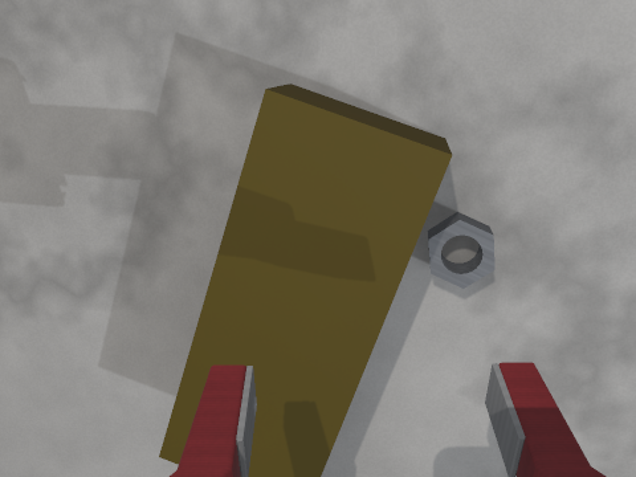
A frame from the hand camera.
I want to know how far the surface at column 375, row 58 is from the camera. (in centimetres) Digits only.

17.7

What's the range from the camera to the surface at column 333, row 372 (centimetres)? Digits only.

17.2

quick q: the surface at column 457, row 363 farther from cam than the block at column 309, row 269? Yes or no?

yes

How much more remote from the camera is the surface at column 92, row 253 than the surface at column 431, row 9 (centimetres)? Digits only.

4.0

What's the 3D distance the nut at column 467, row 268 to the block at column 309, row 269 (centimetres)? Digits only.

5.4

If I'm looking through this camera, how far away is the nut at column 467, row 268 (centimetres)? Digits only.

18.5

